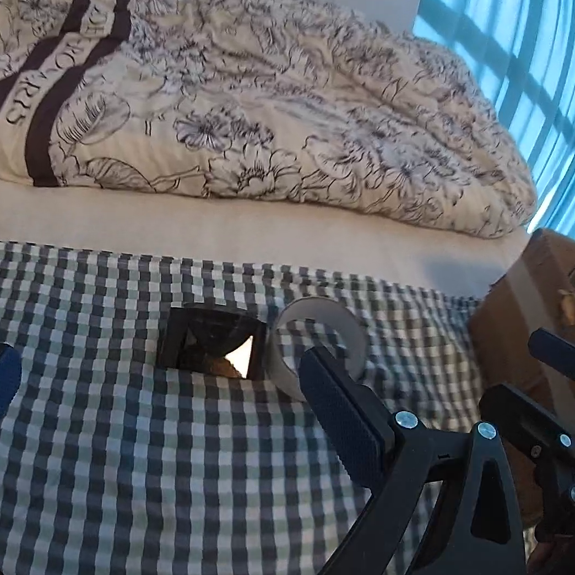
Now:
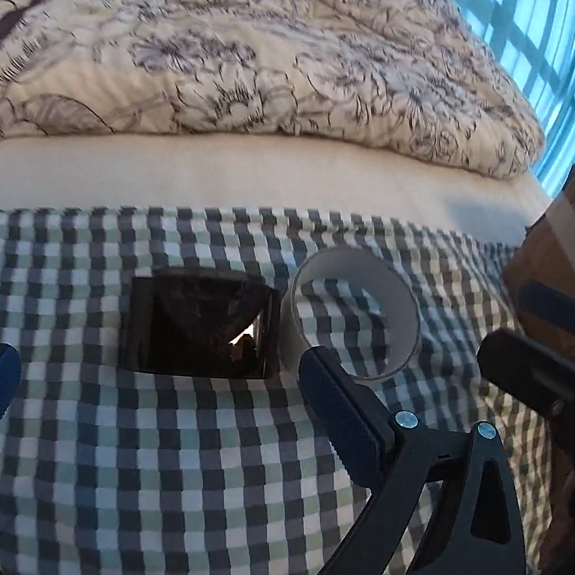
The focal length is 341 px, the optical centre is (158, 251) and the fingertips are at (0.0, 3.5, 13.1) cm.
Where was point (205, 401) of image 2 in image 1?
[211, 394]
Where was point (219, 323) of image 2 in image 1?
[223, 342]
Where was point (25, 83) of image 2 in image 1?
[89, 145]
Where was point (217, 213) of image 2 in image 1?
[231, 266]
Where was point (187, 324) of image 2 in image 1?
[204, 341]
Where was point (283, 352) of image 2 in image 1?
[268, 366]
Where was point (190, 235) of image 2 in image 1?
[210, 281]
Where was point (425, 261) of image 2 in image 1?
[390, 311]
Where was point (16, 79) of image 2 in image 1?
[81, 140]
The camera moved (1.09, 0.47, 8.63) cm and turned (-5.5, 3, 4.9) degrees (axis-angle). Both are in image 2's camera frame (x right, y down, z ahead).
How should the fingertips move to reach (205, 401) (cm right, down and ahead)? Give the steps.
Match in image 1: (211, 394)
Lens distortion: significant, but it mostly cancels in the depth
Corrected for the turn = (211, 394) rotated by (5.5, -3, -4.9) degrees = (202, 352)
Parallax in y = 352 - 401 = -49 px
Pixels from centre = 352 - 251 = 101 px
Depth = (focal length * move down - pixels from centre * move ahead) / parallax = (341 * 0.47 - 101 * 8.63) / (-49) = (160.27 - 871.63) / (-49) = -711.36 / (-49) = 14.5 cm
Right of the camera ~ 2.1 cm
Down from the camera ~ 6.9 cm
From the fingertips = (right, down, depth) - fingertips = (2.1, 6.9, 14.5) - (0.0, 3.5, 13.1) = (2.1, 3.4, 1.4) cm
Between the fingers? no
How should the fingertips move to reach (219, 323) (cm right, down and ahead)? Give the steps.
Match in image 1: (223, 342)
Lens distortion: too large to triangulate
Depth ~ 14.4 cm
Right of the camera = (x - centre x) * depth / focal length = (219 - 158) * 14.4 / 341 = 2.6 cm
Down from the camera = (y - centre y) * depth / focal length = (323 - 251) * 14.4 / 341 = 3.0 cm
From the fingertips = (right, down, depth) - fingertips = (2.6, 3.0, 14.4) - (0.0, 3.5, 13.1) = (2.6, -0.5, 1.3) cm
Between the fingers? maybe
